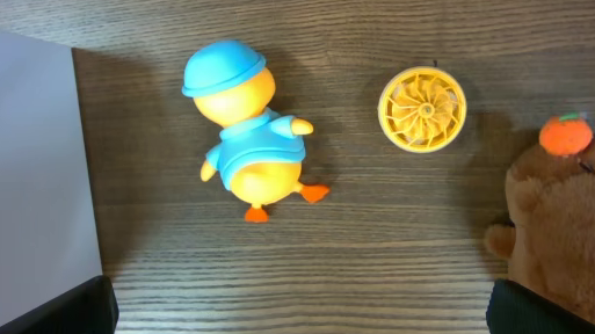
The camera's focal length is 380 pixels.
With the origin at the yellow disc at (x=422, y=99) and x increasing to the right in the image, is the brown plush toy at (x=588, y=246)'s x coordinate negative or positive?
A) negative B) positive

B) positive

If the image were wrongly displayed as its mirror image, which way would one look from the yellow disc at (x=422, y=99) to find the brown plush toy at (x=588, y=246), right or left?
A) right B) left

B) left

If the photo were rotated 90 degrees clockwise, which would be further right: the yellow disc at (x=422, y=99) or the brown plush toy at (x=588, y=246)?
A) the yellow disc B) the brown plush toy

A) the yellow disc

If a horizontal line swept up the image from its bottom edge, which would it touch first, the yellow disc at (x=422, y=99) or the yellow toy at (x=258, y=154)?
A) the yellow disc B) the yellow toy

B) the yellow toy

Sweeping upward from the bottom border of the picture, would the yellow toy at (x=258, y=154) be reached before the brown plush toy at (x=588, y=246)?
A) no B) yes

A) no

